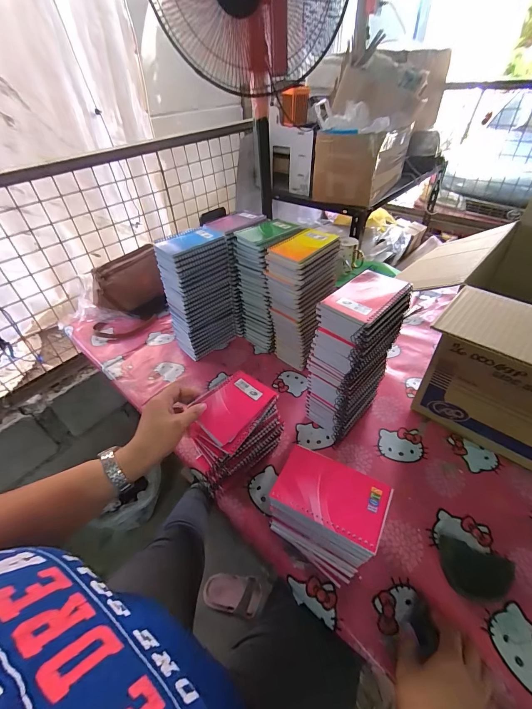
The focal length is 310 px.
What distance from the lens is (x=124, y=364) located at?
0.789 metres

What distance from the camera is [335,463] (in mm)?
409

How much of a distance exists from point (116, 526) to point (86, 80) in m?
2.046

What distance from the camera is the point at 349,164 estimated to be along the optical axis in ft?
3.270

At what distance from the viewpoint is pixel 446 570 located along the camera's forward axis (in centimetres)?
43.6

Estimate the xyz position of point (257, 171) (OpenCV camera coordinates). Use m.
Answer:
(-0.036, -0.743, 1.251)

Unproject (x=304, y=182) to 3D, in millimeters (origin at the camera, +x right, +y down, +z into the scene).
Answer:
(147, -657, 1178)

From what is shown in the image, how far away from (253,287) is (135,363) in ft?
1.192

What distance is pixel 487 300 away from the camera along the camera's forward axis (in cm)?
41.8

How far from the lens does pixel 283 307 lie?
2.178ft

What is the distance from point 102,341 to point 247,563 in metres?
0.856

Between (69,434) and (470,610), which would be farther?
(69,434)

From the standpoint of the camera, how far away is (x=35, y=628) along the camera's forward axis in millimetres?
199

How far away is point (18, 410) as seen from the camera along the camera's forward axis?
95.8cm

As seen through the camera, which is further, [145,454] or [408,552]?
[408,552]

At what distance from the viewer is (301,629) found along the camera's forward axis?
423 millimetres

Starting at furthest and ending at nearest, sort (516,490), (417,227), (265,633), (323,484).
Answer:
(417,227)
(516,490)
(265,633)
(323,484)

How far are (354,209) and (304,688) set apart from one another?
1.170 meters

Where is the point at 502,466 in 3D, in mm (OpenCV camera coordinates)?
(416, 197, 543)

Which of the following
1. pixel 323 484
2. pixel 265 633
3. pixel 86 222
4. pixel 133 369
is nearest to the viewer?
pixel 323 484

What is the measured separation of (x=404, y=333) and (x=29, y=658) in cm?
84.7

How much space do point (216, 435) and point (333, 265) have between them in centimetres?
41.9

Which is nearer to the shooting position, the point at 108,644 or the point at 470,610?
the point at 108,644
